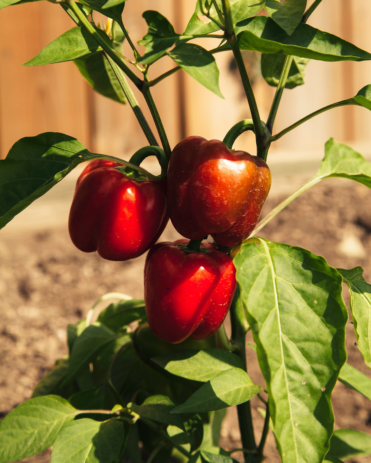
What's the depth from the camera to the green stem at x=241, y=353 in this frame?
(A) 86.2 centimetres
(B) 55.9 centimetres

B

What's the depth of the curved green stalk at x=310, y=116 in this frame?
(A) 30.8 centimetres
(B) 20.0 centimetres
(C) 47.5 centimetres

C

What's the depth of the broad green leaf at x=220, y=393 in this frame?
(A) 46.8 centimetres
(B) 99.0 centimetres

A

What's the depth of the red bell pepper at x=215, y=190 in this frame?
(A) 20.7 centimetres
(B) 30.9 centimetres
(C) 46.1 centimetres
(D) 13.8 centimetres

C

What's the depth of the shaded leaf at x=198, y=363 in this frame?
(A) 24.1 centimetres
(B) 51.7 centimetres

B

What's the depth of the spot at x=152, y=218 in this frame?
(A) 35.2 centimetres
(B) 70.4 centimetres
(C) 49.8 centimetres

C

